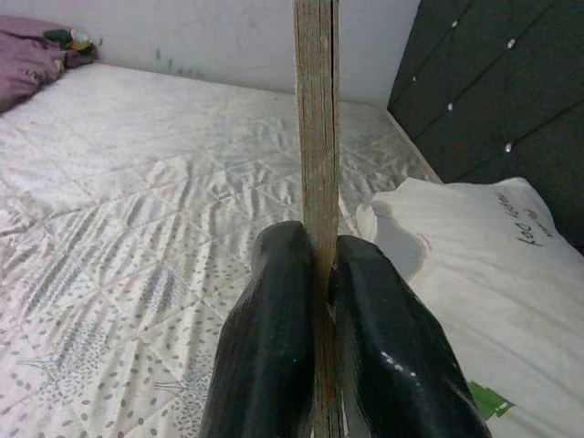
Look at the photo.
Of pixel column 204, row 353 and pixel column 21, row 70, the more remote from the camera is pixel column 21, row 70.
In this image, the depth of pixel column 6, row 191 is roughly 0.654 m.
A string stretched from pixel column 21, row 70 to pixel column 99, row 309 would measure 0.848 m.
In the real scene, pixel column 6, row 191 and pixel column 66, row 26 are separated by 0.793 m, point to point.
